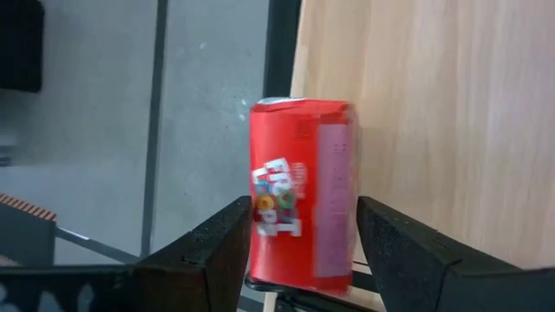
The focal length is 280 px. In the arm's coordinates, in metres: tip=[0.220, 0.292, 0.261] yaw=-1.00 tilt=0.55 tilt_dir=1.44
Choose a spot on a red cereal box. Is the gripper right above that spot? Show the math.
Red cereal box: at (303, 185)
Where the gripper would land: (305, 207)
Offset right in the picture ≈ 0.004 m
Offset up in the picture ≈ 0.010 m
Picture right, in the arm's axes = (cos(yaw), sin(yaw)) = (cos(-1.00), sin(-1.00)) = (0.540, -0.841)
Picture up, in the arm's axes = (-sin(yaw), cos(yaw)) = (0.841, 0.540)
Move = offset right · picture right + offset up · picture up = 0.004 · (0.540, -0.841) + 0.010 · (0.841, 0.540) = (0.011, 0.002) m
Goal = tip + move = (0.220, 0.292) + (0.011, 0.002) = (0.231, 0.294) m
Length of the move = √(0.011² + 0.002²) = 0.011 m
Lined up (within 0.02 m)? 0.011 < 0.02, so yes
